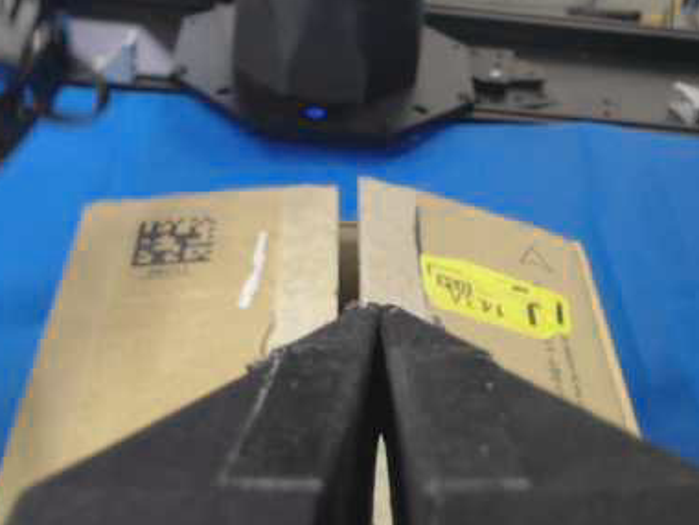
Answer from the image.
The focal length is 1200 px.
what depth is pixel (584, 277) at
Options: 48 centimetres | 92 centimetres

48 centimetres

What depth would a depth sensor at the camera report for pixel (140, 369)?
Options: 73 centimetres | 40 centimetres

40 centimetres

Compute the depth of pixel (267, 194) in camera coordinates.
Options: 104 centimetres | 48 centimetres | 225 centimetres

48 centimetres

What depth does the camera see pixel (26, 253) at?
Options: 64 centimetres | 182 centimetres | 38 centimetres | 108 centimetres

64 centimetres

How far does the camera sit from pixel (105, 214)?
Options: 25 centimetres | 13 centimetres | 48 centimetres

48 centimetres

Give me the depth of pixel (214, 199).
Options: 27 centimetres | 49 centimetres

49 centimetres

